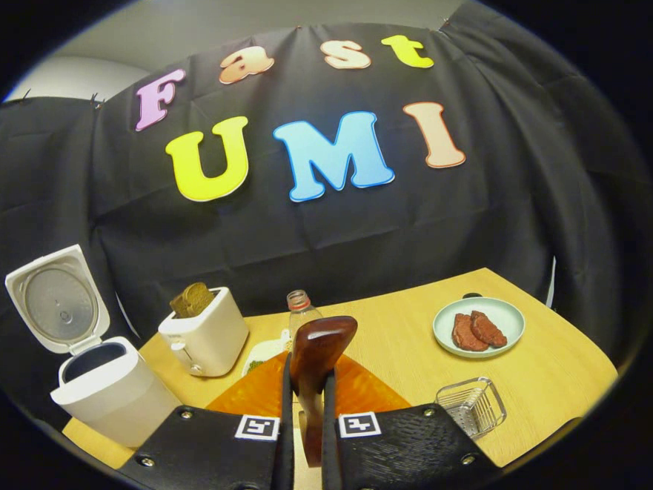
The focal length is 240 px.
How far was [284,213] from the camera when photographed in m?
0.757

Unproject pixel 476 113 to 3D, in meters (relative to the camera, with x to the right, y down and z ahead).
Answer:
(0.602, -0.582, 0.659)

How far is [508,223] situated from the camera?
0.673m

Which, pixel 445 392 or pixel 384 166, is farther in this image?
pixel 384 166

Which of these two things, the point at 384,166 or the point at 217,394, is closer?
the point at 217,394

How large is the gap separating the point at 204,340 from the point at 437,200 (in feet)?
2.682

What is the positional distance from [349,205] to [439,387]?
2.040 ft

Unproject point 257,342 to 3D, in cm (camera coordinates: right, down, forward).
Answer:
(-17.9, 29.2, 56.7)

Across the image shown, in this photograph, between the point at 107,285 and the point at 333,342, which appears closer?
the point at 333,342

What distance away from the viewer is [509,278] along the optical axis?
26.77 inches

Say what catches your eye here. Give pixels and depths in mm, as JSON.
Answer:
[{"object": "wooden spoon", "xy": [315, 354], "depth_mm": 92}]

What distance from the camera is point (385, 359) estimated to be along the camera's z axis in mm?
419

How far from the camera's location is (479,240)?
0.760m

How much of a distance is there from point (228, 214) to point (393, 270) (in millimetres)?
594

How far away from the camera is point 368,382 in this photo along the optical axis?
0.095 m

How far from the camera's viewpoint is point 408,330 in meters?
0.493

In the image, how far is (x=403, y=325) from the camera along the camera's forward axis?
1.716ft

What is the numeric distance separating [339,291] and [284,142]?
59.9cm
